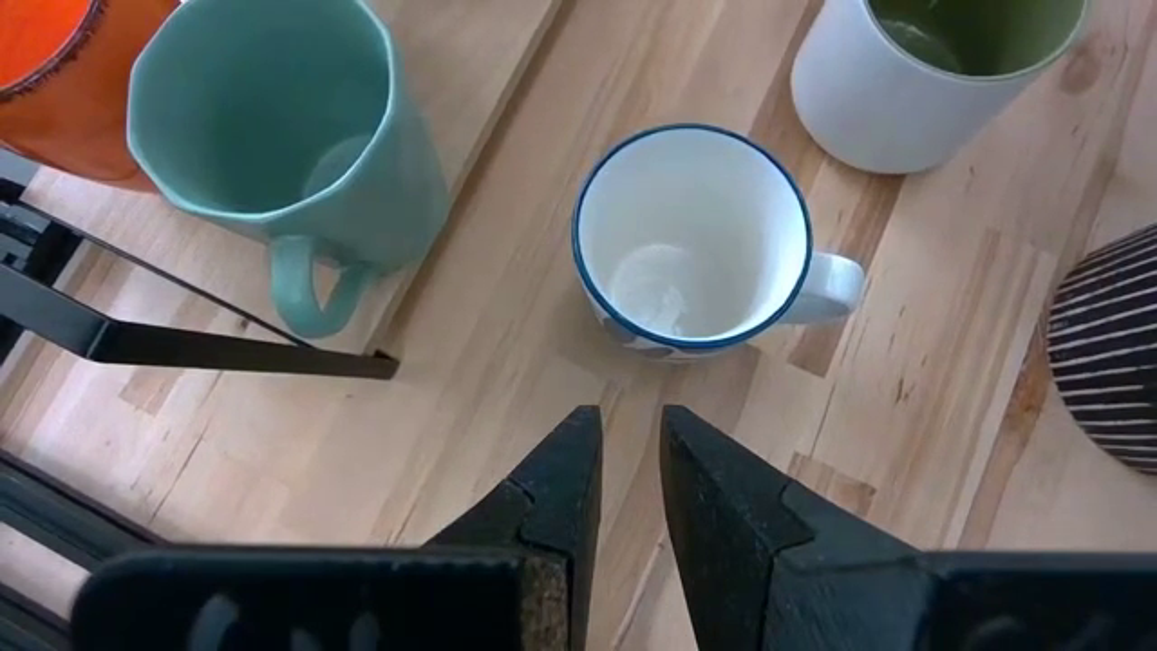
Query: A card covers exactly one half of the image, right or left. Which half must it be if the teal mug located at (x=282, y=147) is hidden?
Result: left
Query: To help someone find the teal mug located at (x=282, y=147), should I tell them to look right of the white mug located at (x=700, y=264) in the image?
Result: no
